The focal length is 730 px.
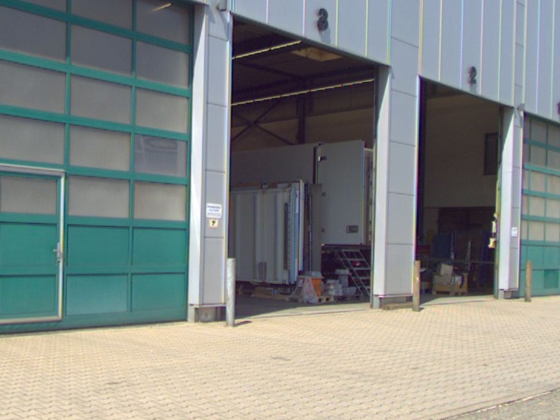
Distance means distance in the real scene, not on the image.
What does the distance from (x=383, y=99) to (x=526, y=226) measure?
767cm

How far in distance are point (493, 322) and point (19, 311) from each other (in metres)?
8.98

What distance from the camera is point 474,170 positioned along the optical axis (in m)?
27.7

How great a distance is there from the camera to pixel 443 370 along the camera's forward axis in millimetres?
8784

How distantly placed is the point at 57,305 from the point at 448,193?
20.8 m

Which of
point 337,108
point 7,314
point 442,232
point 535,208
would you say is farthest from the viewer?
point 337,108

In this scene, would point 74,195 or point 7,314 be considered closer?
point 7,314

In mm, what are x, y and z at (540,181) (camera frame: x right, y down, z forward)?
(6887, -705, 22106)

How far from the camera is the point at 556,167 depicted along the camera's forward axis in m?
23.0

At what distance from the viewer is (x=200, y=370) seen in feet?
24.3

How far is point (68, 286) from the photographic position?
31.3 feet

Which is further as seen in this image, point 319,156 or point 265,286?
point 319,156

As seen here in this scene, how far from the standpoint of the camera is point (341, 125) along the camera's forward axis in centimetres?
3102

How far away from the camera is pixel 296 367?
813cm

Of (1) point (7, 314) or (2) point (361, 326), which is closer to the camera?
(1) point (7, 314)

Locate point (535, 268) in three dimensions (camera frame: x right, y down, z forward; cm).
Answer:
(618, 144, 2004)

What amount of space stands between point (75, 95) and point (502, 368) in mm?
6236

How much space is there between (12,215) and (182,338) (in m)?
2.68

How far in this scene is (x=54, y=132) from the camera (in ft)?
30.8

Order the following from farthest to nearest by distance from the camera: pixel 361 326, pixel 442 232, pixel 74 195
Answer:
pixel 442 232 > pixel 361 326 > pixel 74 195

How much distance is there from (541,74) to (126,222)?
14655mm

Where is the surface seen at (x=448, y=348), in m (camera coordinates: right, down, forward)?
(2.22, 1.81, 10.54)

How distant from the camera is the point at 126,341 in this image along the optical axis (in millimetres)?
8825
